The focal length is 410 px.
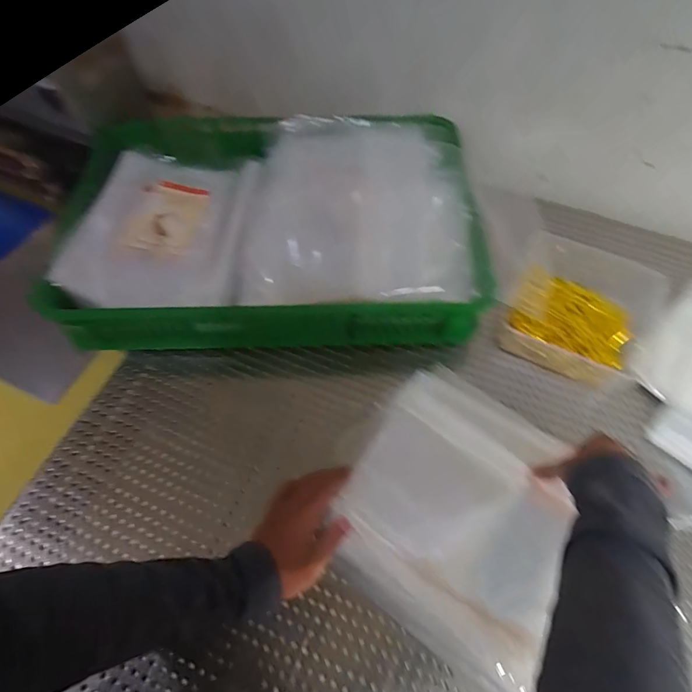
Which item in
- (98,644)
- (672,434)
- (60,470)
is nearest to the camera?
(98,644)

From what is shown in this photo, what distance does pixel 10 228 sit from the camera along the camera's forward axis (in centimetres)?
85.3

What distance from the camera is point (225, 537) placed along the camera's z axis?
0.48 m

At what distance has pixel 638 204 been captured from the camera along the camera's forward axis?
70.7 cm

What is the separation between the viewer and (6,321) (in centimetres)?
57.3

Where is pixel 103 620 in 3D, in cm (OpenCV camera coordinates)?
(-19.4, 22.0, 33.0)

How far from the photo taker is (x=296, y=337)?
576 millimetres

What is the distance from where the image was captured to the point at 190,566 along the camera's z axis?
387 millimetres

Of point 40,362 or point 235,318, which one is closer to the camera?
point 235,318

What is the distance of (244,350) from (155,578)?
30.0cm

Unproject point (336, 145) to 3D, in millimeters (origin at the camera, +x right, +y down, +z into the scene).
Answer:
(-17, -356, 731)

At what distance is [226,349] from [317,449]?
0.19 metres

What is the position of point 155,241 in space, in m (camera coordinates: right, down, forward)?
(-0.279, -0.153, 0.602)

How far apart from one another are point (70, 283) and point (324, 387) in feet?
1.17

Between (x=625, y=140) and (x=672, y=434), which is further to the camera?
(x=625, y=140)

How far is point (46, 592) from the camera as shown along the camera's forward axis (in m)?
0.32

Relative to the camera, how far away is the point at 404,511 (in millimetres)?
461

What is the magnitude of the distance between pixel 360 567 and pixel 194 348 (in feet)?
1.17

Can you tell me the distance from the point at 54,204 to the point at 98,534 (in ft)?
1.97

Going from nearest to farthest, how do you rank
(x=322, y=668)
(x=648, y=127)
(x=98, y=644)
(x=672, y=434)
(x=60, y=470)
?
(x=98, y=644) → (x=322, y=668) → (x=60, y=470) → (x=672, y=434) → (x=648, y=127)

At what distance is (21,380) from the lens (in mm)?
627

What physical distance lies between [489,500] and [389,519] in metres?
0.11

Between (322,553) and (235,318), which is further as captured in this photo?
(235,318)
